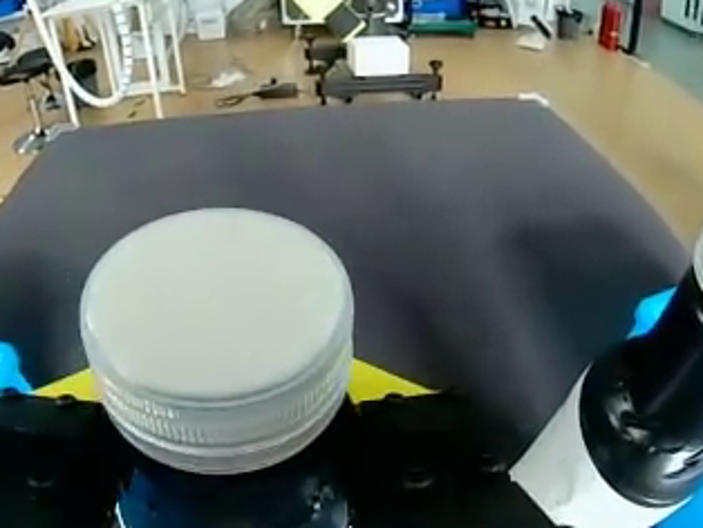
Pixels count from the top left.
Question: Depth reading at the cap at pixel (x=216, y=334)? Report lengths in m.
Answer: 0.07 metres

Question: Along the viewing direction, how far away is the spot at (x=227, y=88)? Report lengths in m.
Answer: 2.61 metres

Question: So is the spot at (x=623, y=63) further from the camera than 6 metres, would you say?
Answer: No

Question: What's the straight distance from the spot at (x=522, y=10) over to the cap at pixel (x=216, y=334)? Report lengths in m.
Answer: 4.75 metres

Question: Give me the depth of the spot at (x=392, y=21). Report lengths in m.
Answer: 3.29 metres

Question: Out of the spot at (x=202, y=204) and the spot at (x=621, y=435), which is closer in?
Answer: The spot at (x=621, y=435)

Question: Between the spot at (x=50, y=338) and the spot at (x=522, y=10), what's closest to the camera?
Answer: The spot at (x=50, y=338)

